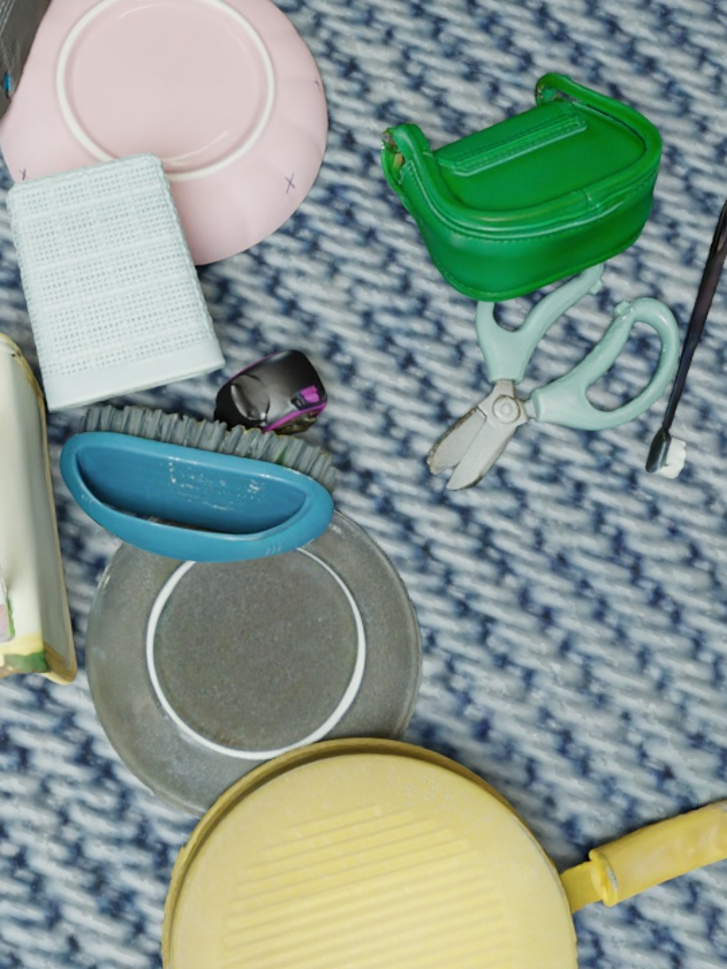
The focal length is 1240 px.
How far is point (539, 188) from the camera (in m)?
0.647
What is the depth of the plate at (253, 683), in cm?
64.1
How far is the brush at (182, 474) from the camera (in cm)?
62.5
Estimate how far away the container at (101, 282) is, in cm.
63.1
